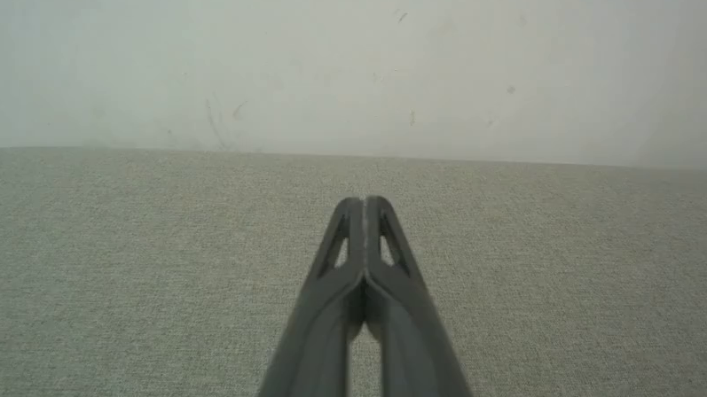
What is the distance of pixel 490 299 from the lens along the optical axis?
0.897ft

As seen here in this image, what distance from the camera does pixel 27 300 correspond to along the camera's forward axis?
266mm

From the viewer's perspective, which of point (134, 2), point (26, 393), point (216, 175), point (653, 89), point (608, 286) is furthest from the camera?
point (653, 89)

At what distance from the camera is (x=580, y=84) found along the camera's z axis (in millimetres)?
539

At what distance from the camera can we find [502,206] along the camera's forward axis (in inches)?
14.35

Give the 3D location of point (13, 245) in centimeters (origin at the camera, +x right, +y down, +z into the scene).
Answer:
(-23.2, 3.2, 30.8)

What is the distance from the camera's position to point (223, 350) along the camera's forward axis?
24.1 centimetres

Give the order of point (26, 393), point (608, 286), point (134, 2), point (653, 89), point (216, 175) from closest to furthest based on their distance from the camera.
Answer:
point (26, 393)
point (608, 286)
point (216, 175)
point (134, 2)
point (653, 89)

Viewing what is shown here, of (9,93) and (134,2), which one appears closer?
(134,2)

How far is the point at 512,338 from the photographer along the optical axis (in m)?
0.251

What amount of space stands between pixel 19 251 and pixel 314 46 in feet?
1.138

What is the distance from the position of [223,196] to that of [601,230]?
30.5 centimetres

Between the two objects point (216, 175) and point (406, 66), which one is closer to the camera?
point (216, 175)

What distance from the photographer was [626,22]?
0.489m

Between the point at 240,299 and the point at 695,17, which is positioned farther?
the point at 695,17

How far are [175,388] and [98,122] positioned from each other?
466 mm

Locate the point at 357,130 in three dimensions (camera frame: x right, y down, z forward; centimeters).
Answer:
(0.4, -9.0, 58.0)

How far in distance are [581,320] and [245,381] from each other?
0.192 meters

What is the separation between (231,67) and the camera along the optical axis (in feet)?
1.727

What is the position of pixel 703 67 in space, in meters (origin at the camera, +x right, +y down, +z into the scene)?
(0.459, -0.169, 0.524)

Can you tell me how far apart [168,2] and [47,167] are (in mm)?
216

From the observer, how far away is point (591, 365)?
0.237 m

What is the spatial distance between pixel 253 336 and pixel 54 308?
0.118 m
